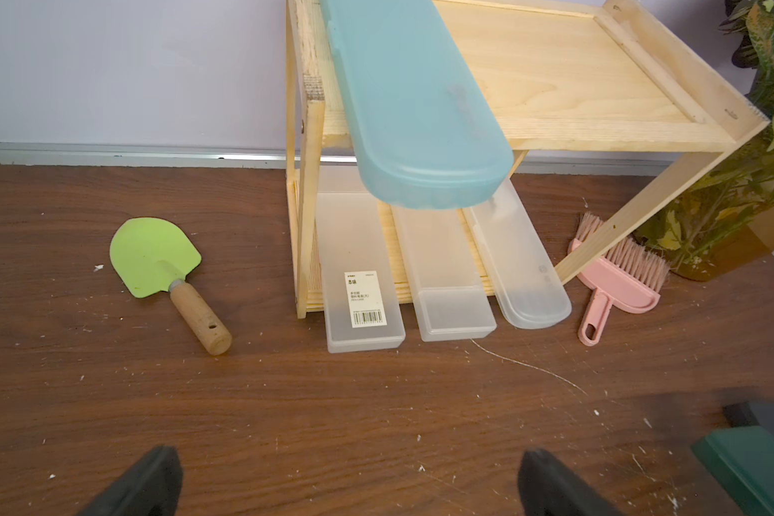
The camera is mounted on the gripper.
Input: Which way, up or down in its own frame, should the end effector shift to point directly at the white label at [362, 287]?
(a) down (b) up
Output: a
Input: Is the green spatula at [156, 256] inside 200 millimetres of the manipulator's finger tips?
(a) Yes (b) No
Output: b
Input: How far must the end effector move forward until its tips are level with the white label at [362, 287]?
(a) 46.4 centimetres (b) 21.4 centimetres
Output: b
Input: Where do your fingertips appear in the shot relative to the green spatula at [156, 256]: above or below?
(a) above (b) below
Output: b
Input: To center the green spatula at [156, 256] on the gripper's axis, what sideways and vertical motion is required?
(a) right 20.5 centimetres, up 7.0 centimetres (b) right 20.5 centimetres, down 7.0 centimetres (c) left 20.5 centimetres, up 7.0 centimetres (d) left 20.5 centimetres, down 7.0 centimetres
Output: d
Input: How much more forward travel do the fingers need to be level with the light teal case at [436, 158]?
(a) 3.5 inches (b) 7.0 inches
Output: a
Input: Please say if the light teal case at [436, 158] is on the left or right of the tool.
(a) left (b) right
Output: b
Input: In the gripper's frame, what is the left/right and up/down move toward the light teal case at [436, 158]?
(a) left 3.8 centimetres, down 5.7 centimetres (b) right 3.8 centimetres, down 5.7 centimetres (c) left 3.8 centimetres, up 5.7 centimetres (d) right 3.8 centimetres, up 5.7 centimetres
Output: d
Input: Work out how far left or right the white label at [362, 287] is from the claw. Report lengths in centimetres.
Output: Right 1.1 centimetres
